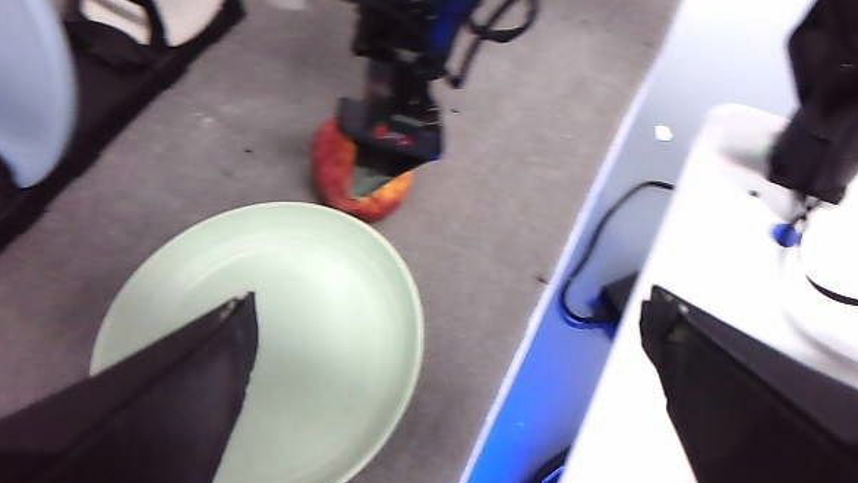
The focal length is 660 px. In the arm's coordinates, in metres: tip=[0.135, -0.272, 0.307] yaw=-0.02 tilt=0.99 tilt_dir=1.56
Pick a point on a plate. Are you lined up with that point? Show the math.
Plate: at (340, 313)
Spot straight below the gripper: below the picture
Gap right in the picture ≈ -0.081 m
Gap up in the picture ≈ 0.131 m
Picture right, in the arm's axes = (cos(yaw), sin(yaw)) = (cos(-0.02), sin(-0.02)) = (1.000, -0.020)
Picture up, in the arm's axes = (-sin(yaw), cos(yaw)) = (0.020, 1.000)
Move = gap right · picture right + gap up · picture up = -0.081 · (1.000, -0.020) + 0.131 · (0.020, 1.000) = (-0.078, 0.133) m
Goal = tip + move = (0.135, -0.272) + (-0.078, 0.133) = (0.057, -0.139) m
Length of the move = √((-0.078)² + 0.133²) = 0.154 m
Lined up (within 0.02 m)? 0.154 ≥ 0.02, so no
